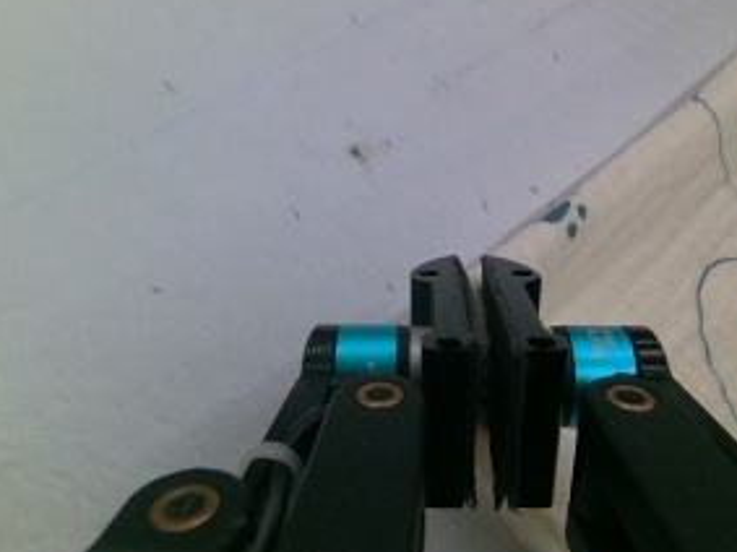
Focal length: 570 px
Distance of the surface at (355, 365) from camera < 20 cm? Yep
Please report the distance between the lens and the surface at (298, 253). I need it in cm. 14.5 cm
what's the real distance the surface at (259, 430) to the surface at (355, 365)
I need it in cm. 4.9 cm
